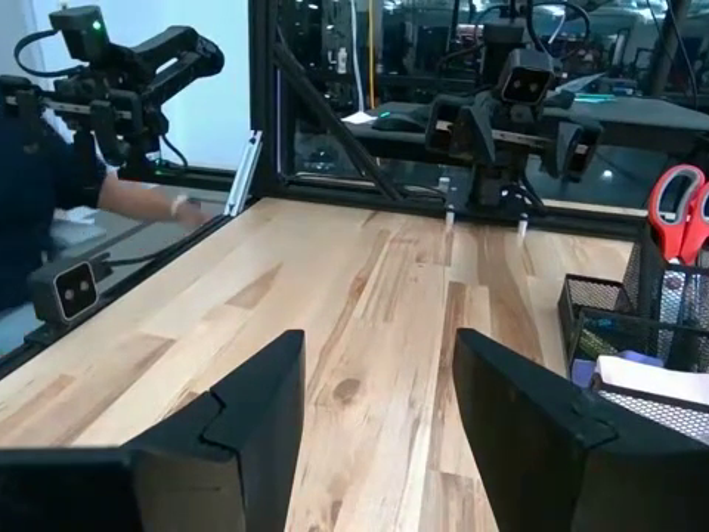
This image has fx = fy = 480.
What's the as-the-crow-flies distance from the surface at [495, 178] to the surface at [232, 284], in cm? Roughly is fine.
Approximately 42 cm

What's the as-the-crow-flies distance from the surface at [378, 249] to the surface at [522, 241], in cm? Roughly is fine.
Approximately 21 cm

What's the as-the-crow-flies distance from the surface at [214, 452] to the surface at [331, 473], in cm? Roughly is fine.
Approximately 26 cm

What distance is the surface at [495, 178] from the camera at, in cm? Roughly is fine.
Approximately 71 cm

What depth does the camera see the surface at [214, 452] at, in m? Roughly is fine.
Approximately 0.06 m

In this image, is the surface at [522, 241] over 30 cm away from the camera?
Yes

